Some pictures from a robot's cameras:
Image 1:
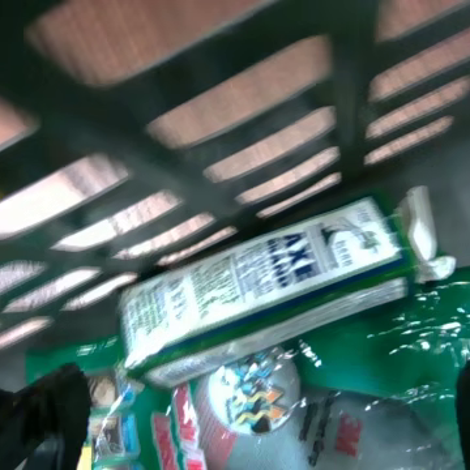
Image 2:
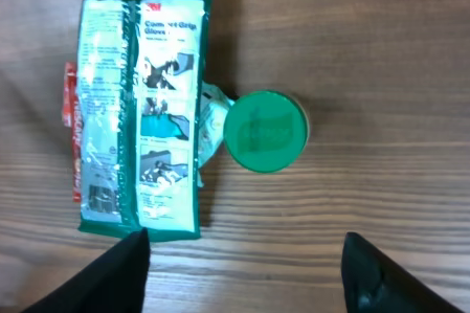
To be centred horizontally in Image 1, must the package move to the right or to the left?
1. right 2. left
2

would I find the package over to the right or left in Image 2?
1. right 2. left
2

